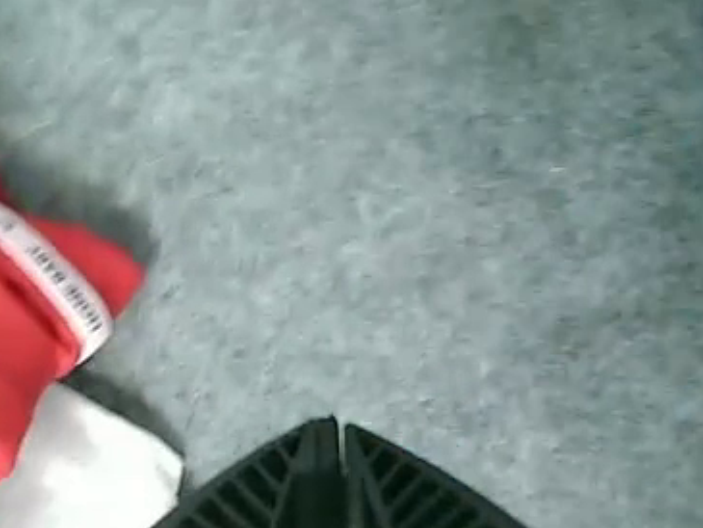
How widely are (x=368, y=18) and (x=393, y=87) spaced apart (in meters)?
0.02

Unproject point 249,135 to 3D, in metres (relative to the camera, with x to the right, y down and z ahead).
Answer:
(-0.028, -0.035, 0.243)

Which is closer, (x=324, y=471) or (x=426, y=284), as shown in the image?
(x=324, y=471)

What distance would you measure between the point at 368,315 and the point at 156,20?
0.10 m

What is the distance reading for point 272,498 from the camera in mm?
114

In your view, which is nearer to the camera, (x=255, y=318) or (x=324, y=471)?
(x=324, y=471)

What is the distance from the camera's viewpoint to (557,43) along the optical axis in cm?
23.1

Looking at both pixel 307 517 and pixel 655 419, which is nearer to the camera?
pixel 307 517

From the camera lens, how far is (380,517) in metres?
0.10

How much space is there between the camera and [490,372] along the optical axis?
0.802 feet

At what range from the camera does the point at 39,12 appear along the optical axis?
245 mm

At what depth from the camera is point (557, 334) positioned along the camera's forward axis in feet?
0.79

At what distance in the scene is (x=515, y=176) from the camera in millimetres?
237

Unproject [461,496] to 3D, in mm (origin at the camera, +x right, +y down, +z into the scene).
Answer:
(14, 29, 108)

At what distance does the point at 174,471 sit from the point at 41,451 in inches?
1.45

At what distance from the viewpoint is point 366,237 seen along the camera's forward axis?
0.24 metres

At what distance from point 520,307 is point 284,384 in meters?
0.07

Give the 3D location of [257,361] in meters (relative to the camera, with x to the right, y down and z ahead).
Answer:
(-0.027, 0.028, 0.252)

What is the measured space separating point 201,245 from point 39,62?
0.07m

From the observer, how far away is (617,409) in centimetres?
24.2

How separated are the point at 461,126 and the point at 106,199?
0.10m
